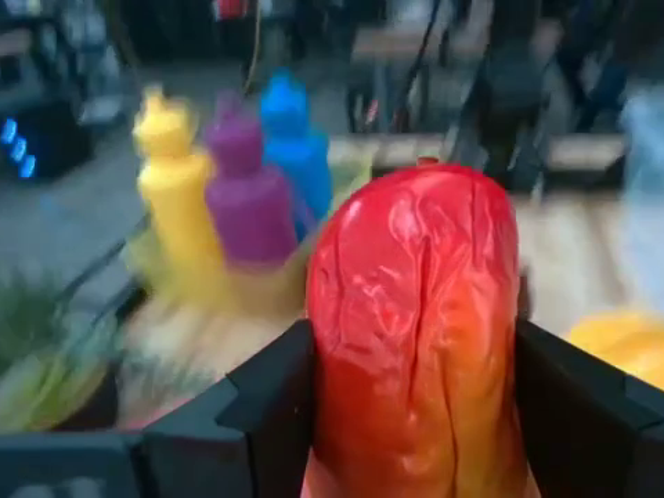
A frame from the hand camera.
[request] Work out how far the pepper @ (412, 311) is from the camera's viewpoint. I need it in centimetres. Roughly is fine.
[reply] 9 centimetres.
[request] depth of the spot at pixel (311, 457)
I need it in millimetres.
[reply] 94 millimetres.
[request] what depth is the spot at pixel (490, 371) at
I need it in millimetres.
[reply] 84 millimetres.
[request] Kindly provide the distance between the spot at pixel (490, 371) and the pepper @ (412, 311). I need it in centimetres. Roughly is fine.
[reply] 2 centimetres.
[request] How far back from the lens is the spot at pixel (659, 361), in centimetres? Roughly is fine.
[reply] 28 centimetres.
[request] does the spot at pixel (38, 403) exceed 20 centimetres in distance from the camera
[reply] Yep.
